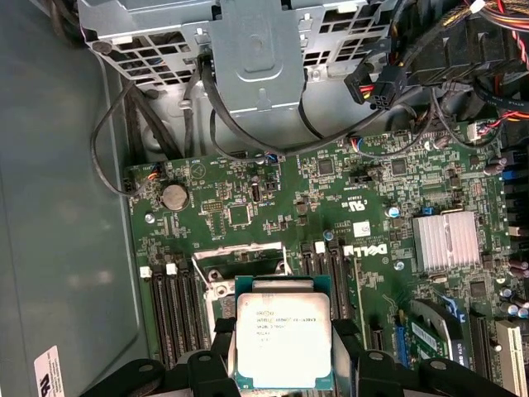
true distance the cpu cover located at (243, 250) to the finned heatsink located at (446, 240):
16.0 centimetres
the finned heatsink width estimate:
4.8 centimetres
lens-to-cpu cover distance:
26.4 centimetres
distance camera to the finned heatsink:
25.3 centimetres
